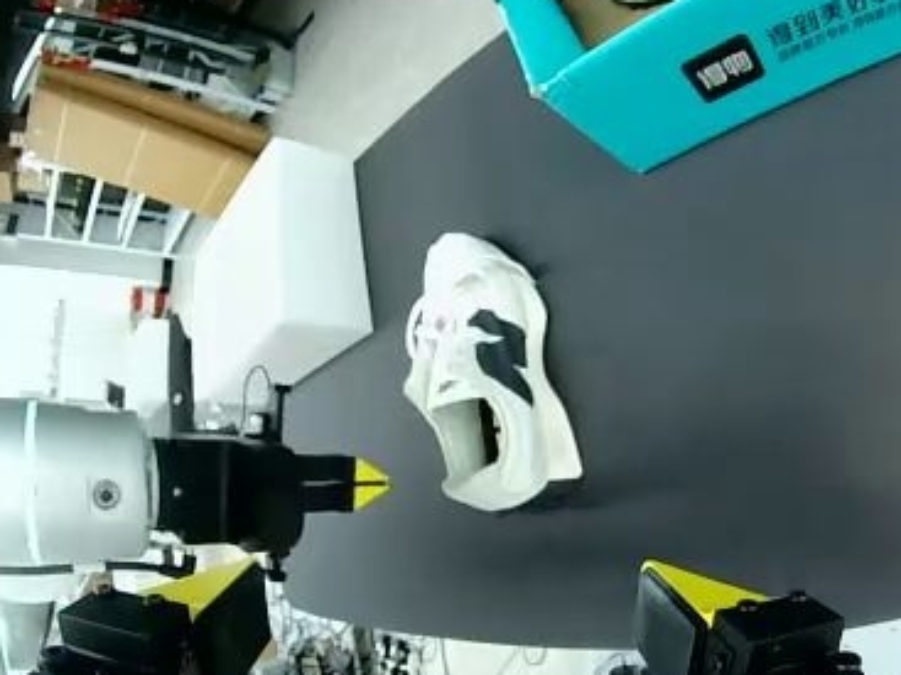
will need to grip the shoe at (482, 391), how wide is it
approx. 0.131 m

What's the camera depth reading for the shoe at (482, 391)?
approx. 0.432 m

